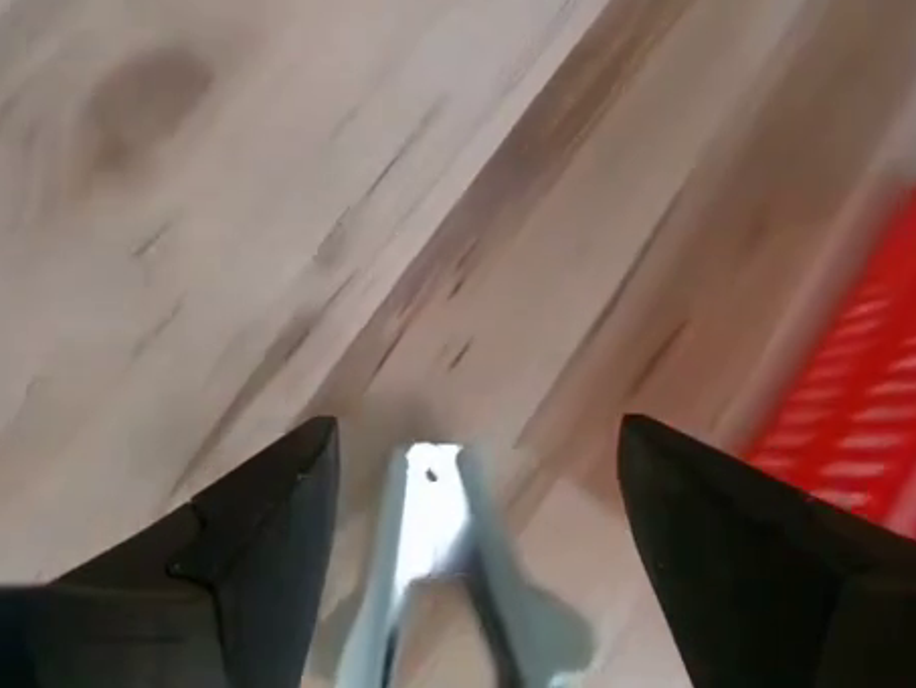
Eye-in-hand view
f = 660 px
The gap between the jaw tips and the red basket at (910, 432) is about 3.4 inches.
